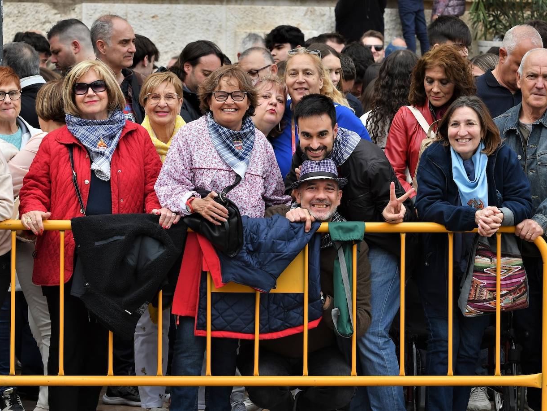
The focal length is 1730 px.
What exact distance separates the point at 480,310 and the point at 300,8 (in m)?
12.7

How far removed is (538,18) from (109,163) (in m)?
11.8

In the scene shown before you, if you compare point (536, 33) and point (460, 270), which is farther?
point (536, 33)

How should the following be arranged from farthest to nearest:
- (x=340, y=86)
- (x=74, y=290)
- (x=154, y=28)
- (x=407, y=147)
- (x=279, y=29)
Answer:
(x=154, y=28)
(x=279, y=29)
(x=340, y=86)
(x=407, y=147)
(x=74, y=290)

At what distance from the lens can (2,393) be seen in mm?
10718

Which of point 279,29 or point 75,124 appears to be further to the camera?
point 279,29

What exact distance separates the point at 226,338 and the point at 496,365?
1.46 m

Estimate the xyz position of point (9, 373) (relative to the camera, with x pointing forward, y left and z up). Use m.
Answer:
(10.80, 1.65, -1.04)

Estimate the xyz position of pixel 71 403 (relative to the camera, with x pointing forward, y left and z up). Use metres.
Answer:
(9.54, 1.11, -1.09)

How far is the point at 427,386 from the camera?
9989 millimetres

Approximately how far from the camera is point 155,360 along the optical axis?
10.6 metres

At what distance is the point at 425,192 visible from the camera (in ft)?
31.0

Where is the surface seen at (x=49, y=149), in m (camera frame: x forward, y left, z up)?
(9.48, 1.23, 0.31)

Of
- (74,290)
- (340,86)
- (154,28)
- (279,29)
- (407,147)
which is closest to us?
(74,290)

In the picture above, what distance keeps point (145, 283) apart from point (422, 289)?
1686 mm

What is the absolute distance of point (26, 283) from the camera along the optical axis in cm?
1029

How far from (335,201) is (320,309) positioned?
59 centimetres

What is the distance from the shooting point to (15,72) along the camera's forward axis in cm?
1218

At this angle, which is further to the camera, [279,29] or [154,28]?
[154,28]

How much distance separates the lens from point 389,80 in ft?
39.3

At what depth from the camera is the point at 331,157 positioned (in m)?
9.41

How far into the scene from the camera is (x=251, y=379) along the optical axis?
9.15m

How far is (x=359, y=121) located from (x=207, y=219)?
199 cm
